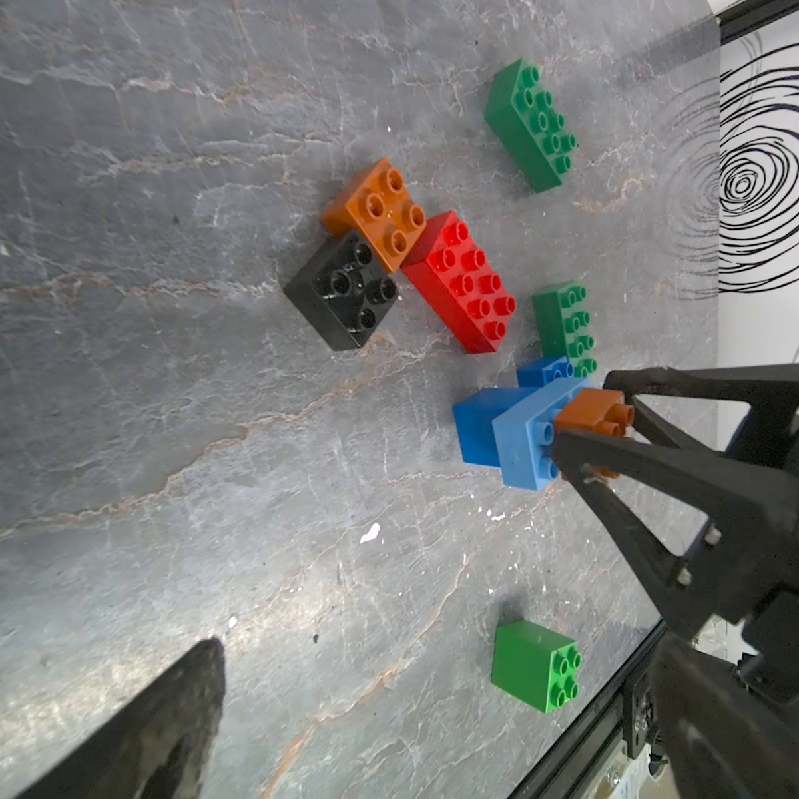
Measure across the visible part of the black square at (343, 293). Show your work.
Physical size ≈ 3.6 cm
Edge pixels: (310, 322), (380, 263)
Size in the image = sqrt((380 - 310)^2 + (322 - 263)^2) = 92 px
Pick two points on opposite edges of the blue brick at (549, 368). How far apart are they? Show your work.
Physical size ≈ 3.5 cm
Edge pixels: (518, 379), (569, 362)
Size in the image = sqrt((569 - 518)^2 + (379 - 362)^2) = 54 px
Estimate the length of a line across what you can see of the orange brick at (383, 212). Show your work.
Physical size ≈ 3.6 cm
Edge pixels: (346, 188), (419, 236)
Size in the image = sqrt((419 - 346)^2 + (236 - 188)^2) = 87 px
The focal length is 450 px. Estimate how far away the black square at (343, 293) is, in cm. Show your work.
Distance = focal length * physical size / size in the image = 450 * 3.6 / 92 = 17.6 cm
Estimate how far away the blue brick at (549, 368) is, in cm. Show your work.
Distance = focal length * physical size / size in the image = 450 * 3.5 / 54 = 29.2 cm
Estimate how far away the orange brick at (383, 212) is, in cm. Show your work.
Distance = focal length * physical size / size in the image = 450 * 3.6 / 87 = 18.6 cm
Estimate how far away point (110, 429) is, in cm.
13.4
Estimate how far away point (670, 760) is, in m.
0.087
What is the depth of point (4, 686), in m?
0.119
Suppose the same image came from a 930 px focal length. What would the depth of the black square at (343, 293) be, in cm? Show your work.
Distance = focal length * physical size / size in the image = 930 * 3.6 / 92 = 36.4 cm
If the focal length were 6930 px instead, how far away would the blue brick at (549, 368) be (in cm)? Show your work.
Distance = focal length * physical size / size in the image = 6930 * 3.5 / 54 = 449.2 cm
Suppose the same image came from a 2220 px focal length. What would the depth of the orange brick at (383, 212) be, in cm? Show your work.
Distance = focal length * physical size / size in the image = 2220 * 3.6 / 87 = 91.9 cm
